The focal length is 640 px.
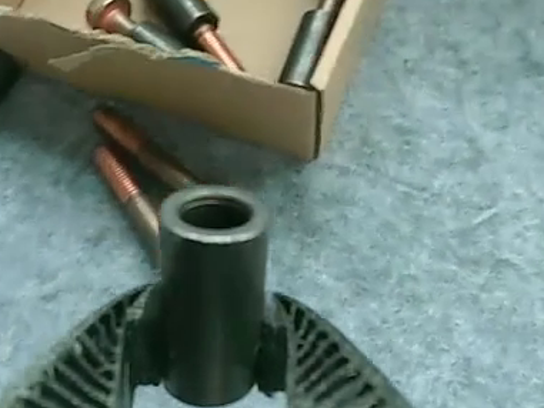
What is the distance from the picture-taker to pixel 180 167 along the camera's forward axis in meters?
0.232

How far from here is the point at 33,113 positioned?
254mm

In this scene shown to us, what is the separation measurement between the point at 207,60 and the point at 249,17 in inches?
2.92

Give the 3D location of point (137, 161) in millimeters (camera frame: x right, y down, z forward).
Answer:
(-50, -16, 240)

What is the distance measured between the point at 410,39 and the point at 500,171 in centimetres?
6.4

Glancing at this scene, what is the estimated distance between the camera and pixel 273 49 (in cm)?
25.7

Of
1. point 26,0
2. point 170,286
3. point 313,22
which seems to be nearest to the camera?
point 170,286

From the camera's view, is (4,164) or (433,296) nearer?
(433,296)

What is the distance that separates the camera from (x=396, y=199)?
9.10 inches

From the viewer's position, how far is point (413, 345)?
0.212m

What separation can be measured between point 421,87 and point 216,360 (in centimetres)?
16.7

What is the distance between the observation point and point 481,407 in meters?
0.204

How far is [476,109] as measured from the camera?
242 mm

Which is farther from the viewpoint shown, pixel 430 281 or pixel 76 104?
pixel 76 104

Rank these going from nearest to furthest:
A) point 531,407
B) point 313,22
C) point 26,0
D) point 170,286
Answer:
point 170,286 < point 531,407 < point 313,22 < point 26,0

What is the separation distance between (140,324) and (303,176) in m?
0.134

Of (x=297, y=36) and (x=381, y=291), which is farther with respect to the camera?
(x=297, y=36)

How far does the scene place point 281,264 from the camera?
0.737ft

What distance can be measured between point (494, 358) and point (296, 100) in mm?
103

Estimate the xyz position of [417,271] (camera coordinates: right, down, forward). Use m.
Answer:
(0.049, 0.023, 0.221)

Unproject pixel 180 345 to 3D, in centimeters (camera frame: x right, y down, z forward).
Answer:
(-1.6, 2.5, 11.2)

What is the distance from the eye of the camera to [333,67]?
196mm

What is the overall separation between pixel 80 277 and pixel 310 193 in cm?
8.8
